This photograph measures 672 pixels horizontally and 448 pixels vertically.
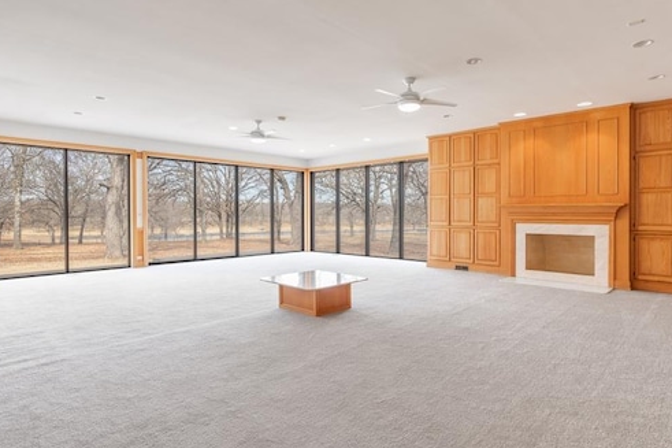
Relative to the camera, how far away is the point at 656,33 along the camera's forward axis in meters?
3.47

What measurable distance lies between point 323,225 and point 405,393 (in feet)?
32.0

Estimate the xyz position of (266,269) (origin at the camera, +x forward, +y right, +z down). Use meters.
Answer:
(8.70, -1.50, 0.97)

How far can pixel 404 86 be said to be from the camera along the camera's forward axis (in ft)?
16.8

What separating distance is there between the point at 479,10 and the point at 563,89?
291 centimetres

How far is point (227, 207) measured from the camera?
11613 mm

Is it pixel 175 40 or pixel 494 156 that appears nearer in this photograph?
pixel 175 40

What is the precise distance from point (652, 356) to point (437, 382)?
2027mm

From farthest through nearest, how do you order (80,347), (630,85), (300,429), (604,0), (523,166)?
1. (523,166)
2. (630,85)
3. (80,347)
4. (604,0)
5. (300,429)

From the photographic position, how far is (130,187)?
9.09 m

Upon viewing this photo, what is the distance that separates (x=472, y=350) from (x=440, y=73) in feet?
10.3

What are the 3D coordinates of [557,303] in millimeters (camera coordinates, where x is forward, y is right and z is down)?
(5199, 3036, 1079)

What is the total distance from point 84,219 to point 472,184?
29.8ft

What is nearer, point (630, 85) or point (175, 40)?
point (175, 40)

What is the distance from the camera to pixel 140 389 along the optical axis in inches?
114

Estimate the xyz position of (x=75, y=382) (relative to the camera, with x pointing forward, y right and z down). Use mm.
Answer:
(3042, -1903, 1162)

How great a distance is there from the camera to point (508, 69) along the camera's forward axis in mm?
4454

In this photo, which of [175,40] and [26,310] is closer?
[175,40]

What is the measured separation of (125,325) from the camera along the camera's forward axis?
178 inches

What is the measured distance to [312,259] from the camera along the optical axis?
10.4 metres

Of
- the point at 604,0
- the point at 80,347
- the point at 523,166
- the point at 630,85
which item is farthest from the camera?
the point at 523,166

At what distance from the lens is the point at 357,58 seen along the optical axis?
4.19 metres

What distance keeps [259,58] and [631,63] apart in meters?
4.23
